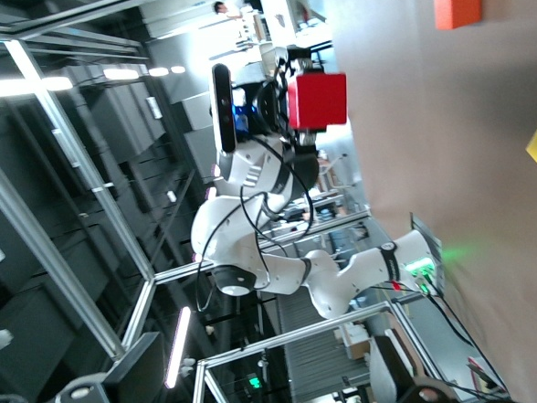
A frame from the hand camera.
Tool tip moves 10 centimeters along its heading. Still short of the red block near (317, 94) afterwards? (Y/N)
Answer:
Y.
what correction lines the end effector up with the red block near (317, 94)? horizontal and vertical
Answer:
3.5 centimeters right, 15.5 centimeters up.
